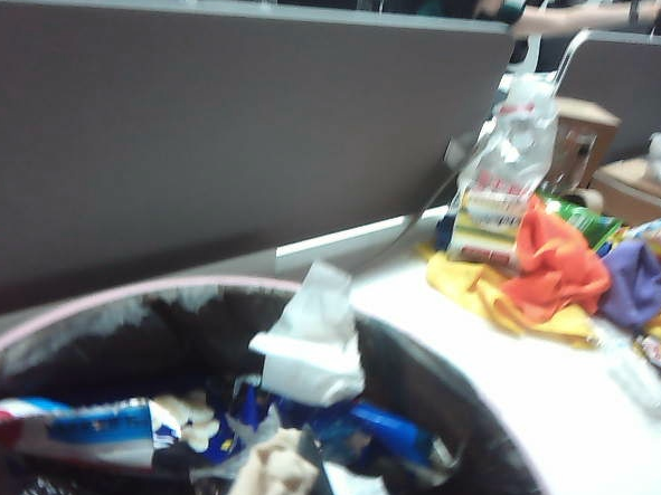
Measured from the camera, the point at <282, 60> is 562 millimetres away.
A string stretched from the wad at pixel <264, 474> to the point at <282, 60> would measure 538 millimetres.
The depth of the wad at pixel <264, 474> is 84 millimetres.
The point at <298, 339> has a depth from the camera of 250 millimetres.
When the point at <161, 243> and the point at <308, 239> are compared by camera distance, the farther is the point at <308, 239>.
Looking through the camera, the point at <570, 106> is about 855 millimetres away.
